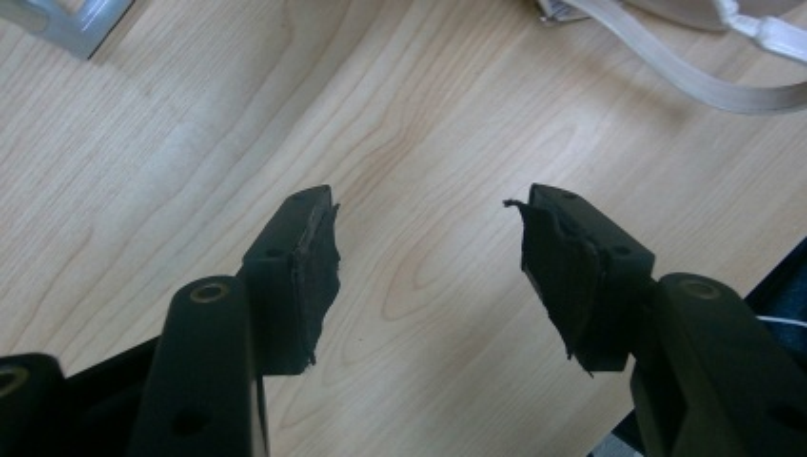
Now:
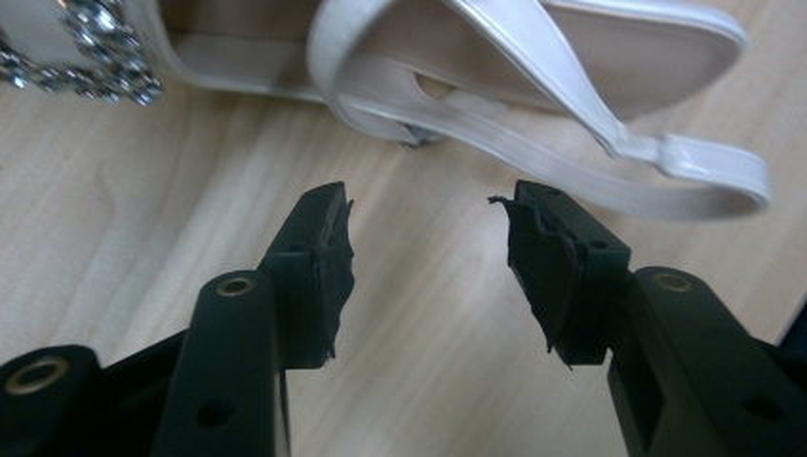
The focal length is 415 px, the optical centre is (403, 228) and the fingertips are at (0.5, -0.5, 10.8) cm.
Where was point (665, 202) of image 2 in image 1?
[742, 98]
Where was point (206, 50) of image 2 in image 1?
out of view
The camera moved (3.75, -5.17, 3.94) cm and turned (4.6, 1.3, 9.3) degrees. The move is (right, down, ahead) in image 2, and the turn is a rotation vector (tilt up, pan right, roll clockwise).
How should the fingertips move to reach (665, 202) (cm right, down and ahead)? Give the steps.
Match in image 1: (742, 98)
Lens distortion: small
Without the rotation = (742, 98) rotated by (-4.6, -1.3, -9.3) degrees = (697, 86)
Parallax in y = 86 - 202 = -116 px
Pixels from centre = 86 - 228 = -142 px
Depth = (focal length * move down - pixels from centre * move ahead) / parallax = (415 * (-5.17) - (-142) * 3.94) / (-116) = (-2145.55 - (-559.48)) / (-116) = -1586.07 / (-116) = 13.7 cm
Right of the camera = (x - centre x) * depth / focal length = (665 - 403) * 13.7 / 415 = 8.6 cm
Down from the camera = (y - centre y) * depth / focal length = (202 - 228) * 13.7 / 415 = -0.9 cm
Offset = (right, down, depth) - fingertips = (8.6, -0.9, 13.7) - (0.5, -0.5, 10.8) = (8.1, -0.4, 2.9) cm
Between the fingers? no
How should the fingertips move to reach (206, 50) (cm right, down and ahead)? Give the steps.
Match in image 1: out of view, so can't triangulate
Depth by eye ≈ 14.0 cm
Right of the camera = (x - centre x) * depth / focal length = (206 - 403) * 14.0 / 415 = -6.6 cm
Down from the camera = (y - centre y) * depth / focal length = (50 - 228) * 14.0 / 415 = -6.0 cm
Offset = (right, down, depth) - fingertips = (-6.6, -6.0, 14.0) - (0.5, -0.5, 10.8) = (-7.1, -5.5, 3.2) cm
Between the fingers? no
